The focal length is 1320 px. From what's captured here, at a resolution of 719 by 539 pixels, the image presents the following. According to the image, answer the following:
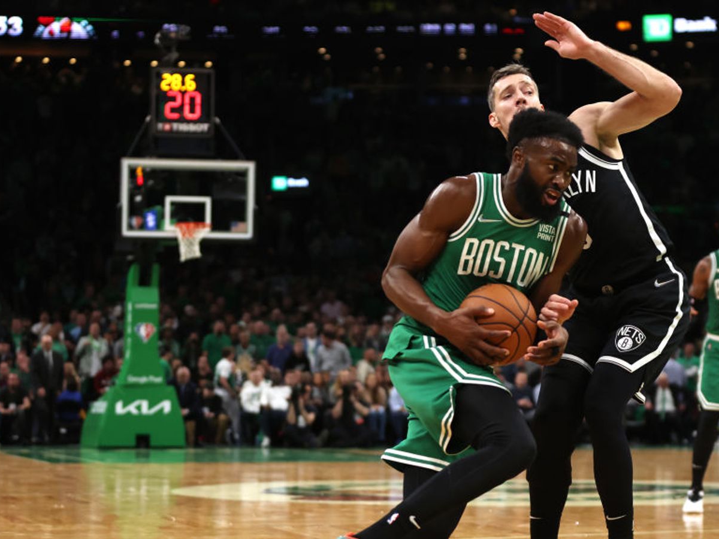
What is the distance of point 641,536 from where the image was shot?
7.82 metres

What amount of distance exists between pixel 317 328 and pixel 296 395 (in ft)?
11.4

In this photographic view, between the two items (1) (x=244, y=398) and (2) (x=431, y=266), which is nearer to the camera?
(2) (x=431, y=266)

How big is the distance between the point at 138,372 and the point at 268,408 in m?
2.41

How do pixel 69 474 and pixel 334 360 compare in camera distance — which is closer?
pixel 69 474

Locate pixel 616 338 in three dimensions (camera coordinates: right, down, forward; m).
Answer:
(1.11, 0.30, 5.68)

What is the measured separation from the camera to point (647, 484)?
1201cm

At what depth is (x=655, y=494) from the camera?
10.9m

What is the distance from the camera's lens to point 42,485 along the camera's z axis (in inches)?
430

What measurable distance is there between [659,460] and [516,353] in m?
11.5

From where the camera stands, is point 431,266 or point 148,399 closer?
point 431,266

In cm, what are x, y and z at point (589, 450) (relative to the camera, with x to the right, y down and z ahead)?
(315, 248, 1810)

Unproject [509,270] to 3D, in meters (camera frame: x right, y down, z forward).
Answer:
(0.57, 0.01, 5.04)

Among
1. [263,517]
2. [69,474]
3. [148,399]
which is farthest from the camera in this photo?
[148,399]

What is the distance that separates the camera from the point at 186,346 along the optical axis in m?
20.0

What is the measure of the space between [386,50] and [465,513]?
1871 cm

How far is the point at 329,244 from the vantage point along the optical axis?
26.3m

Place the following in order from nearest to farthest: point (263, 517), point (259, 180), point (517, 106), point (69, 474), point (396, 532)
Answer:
point (396, 532) < point (517, 106) < point (263, 517) < point (69, 474) < point (259, 180)

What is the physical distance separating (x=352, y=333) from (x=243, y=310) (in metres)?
2.92

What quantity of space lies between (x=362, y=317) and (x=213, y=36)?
22.5ft

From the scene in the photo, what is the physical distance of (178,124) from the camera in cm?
1622

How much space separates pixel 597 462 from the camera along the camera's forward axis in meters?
5.58

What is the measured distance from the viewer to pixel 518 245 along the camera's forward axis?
5.02m
